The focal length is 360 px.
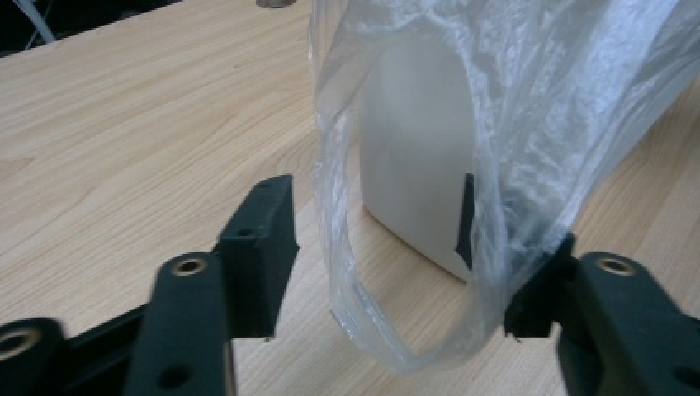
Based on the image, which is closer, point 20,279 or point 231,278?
point 231,278

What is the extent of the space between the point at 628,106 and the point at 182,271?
0.336 ft

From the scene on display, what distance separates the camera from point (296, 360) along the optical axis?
167 mm

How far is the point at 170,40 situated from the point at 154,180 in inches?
8.18

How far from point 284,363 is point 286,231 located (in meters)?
0.10

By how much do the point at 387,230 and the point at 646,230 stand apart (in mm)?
155

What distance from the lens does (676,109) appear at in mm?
290

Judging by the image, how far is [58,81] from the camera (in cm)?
32.2

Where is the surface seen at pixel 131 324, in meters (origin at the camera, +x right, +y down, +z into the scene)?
(-0.043, 0.024, 0.069)

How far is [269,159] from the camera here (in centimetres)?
25.4

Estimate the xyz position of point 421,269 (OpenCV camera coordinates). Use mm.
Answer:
(39, 39, 197)

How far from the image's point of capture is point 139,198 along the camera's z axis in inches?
9.09

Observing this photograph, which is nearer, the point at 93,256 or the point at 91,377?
the point at 91,377

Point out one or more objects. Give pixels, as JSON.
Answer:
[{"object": "clear bag", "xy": [496, 124]}]

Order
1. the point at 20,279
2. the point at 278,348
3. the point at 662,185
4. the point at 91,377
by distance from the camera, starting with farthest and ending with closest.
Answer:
the point at 662,185 > the point at 20,279 > the point at 278,348 > the point at 91,377

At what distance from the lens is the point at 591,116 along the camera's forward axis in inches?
3.05

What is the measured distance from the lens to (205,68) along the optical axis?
335 mm

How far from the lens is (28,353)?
0.06 m
